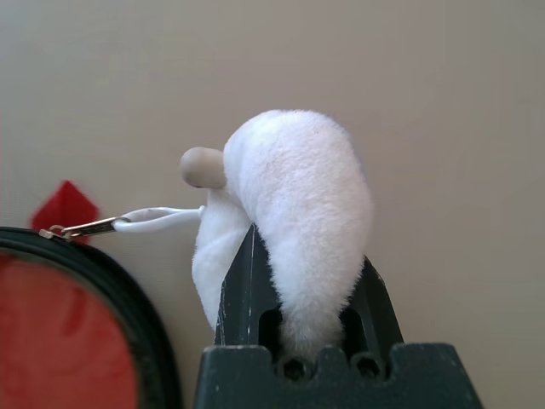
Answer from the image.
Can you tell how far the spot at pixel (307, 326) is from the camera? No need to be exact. 3 in.
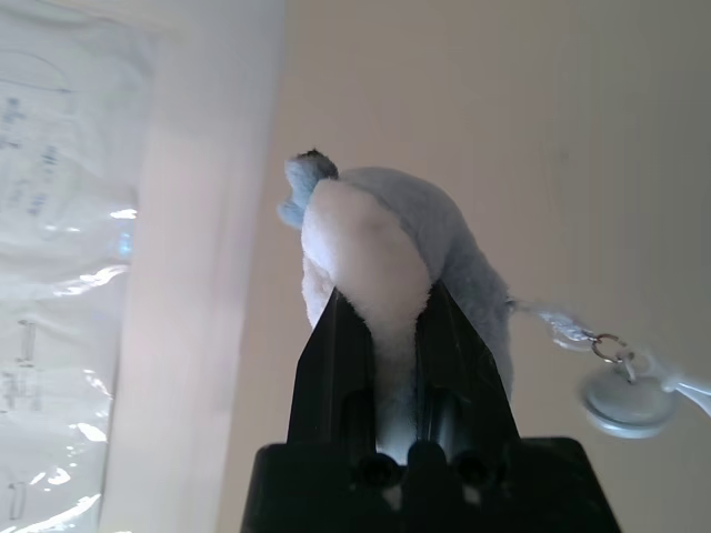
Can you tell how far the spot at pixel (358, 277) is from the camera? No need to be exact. 4 in.
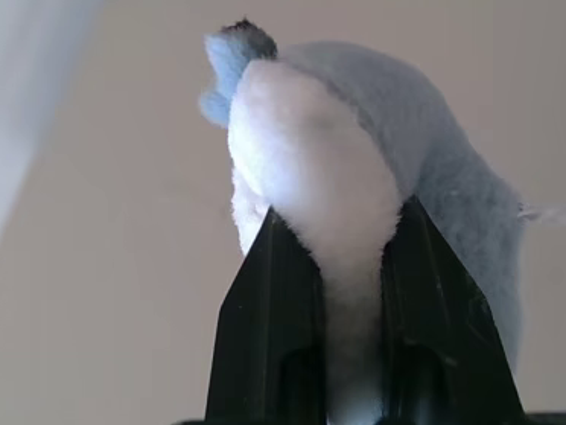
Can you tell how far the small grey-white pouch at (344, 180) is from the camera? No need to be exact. 4 in.
